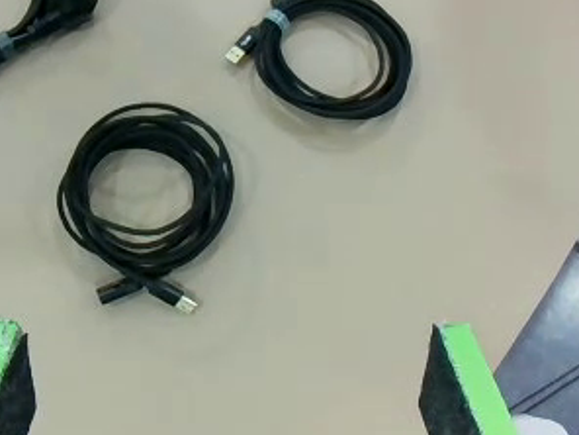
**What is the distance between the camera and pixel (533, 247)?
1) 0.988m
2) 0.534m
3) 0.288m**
2) 0.534m

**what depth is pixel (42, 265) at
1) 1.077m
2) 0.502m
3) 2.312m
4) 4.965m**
2) 0.502m

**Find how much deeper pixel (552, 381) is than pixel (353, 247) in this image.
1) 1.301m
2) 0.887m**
2) 0.887m

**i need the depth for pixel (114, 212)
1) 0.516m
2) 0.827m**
1) 0.516m

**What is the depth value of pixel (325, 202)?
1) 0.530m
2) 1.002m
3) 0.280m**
1) 0.530m

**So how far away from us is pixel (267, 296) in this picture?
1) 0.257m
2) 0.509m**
2) 0.509m

